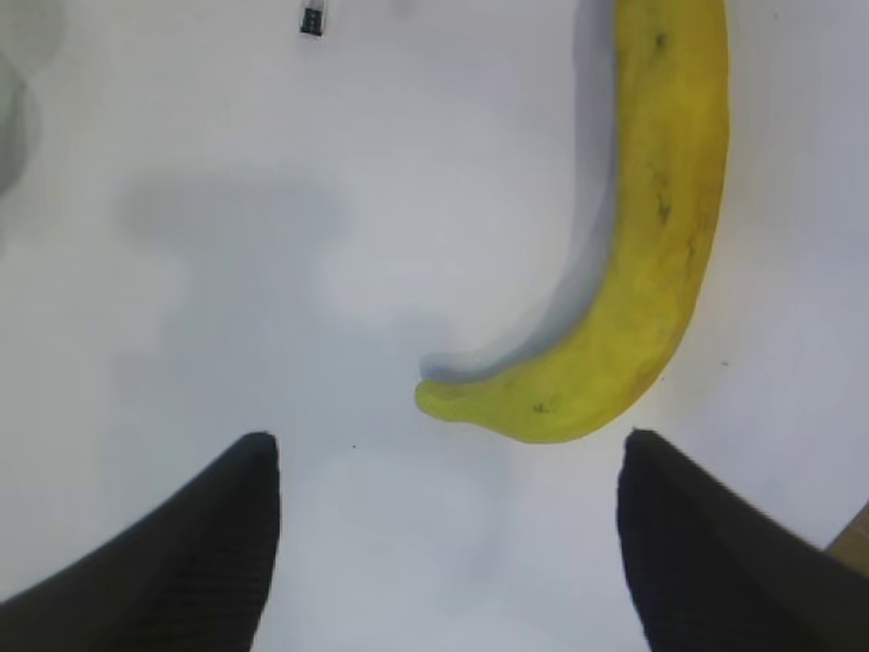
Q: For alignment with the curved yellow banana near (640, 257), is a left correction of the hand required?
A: no
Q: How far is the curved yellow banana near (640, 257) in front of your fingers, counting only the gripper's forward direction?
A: about 103 mm
